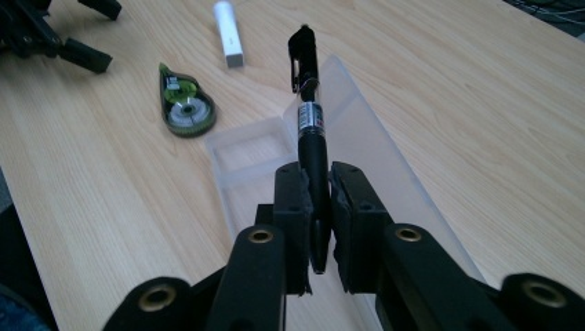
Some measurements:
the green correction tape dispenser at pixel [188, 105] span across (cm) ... 4.2
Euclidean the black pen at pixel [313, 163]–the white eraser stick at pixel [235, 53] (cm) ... 24.8
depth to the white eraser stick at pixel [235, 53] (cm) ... 31.3
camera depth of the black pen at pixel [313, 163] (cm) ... 10.4
